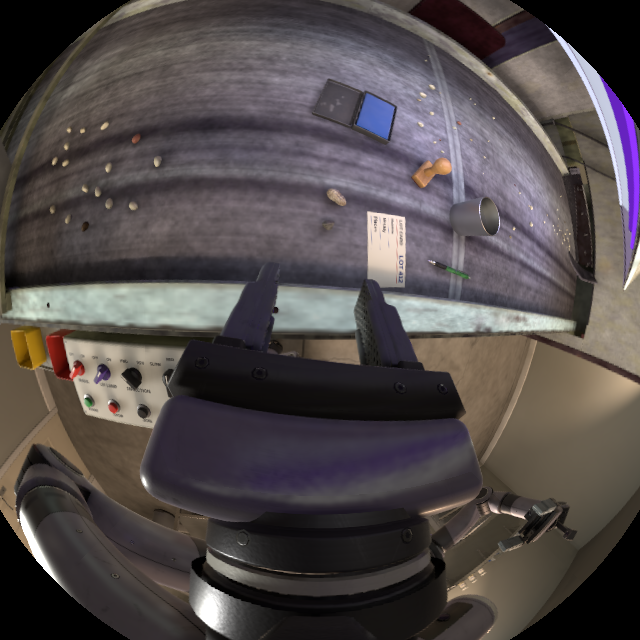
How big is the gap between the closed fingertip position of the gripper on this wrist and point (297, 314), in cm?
14.8

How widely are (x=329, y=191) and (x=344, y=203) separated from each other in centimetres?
2.9

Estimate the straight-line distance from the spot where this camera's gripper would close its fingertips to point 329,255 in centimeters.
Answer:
19.8

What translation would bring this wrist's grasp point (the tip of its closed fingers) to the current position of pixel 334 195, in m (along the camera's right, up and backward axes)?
(0.022, 0.163, -0.146)

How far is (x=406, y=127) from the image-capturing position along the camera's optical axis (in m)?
0.306

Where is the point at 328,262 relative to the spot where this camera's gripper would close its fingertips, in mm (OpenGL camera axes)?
(14, 66, -184)

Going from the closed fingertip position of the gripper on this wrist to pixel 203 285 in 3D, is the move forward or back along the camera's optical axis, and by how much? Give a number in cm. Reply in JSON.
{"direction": "forward", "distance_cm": 10.3}

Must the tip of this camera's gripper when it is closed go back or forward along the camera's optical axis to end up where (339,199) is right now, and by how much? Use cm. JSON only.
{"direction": "forward", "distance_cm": 14.9}

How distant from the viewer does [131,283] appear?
22.4 centimetres

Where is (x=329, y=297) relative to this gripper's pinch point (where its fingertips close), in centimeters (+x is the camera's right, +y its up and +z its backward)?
(1.3, 0.9, -15.0)

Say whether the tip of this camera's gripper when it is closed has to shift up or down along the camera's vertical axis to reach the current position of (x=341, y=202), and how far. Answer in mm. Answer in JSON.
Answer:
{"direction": "up", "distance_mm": 155}

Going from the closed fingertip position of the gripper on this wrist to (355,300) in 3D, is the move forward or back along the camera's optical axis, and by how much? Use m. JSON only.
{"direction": "forward", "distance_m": 0.161}

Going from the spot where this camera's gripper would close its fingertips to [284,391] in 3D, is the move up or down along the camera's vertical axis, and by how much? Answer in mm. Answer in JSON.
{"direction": "down", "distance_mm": 41}

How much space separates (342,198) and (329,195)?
20mm

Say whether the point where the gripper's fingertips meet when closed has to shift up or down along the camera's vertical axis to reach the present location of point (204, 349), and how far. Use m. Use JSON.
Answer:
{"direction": "down", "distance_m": 0.031}

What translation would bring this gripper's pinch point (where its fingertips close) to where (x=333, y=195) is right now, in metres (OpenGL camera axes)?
(0.021, 0.163, -0.146)

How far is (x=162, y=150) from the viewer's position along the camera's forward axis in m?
0.219

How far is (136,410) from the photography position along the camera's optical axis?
0.319m

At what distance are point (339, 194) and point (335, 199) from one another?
1.0cm

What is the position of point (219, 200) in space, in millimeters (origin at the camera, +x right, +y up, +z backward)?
(-146, 173, -271)
